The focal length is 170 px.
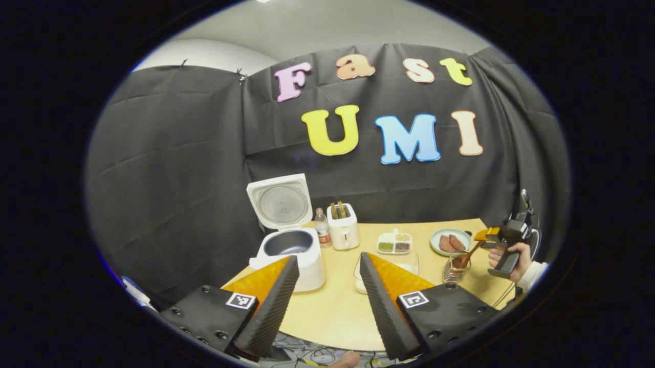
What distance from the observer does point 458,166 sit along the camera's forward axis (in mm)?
750

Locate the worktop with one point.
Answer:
(332, 311)

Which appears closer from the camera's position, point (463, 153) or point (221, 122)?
point (463, 153)

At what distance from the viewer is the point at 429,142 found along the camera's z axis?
31.17 inches

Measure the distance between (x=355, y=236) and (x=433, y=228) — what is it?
0.45 m

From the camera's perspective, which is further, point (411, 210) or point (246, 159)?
point (246, 159)

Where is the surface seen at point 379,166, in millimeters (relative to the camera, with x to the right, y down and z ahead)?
(307, -142, 938)

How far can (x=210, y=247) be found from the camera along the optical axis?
0.80 meters

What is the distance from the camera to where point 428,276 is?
0.42m

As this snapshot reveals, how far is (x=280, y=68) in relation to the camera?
3.124 feet

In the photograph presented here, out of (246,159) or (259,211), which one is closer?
(259,211)

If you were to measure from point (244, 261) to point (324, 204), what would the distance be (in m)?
0.83

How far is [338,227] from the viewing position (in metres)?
0.72

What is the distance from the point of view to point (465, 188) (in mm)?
759

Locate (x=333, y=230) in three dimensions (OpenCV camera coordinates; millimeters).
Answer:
(24, 230, 733)

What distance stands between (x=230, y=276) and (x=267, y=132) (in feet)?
4.20

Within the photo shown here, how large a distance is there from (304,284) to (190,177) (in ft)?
3.06

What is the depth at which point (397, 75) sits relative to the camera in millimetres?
706
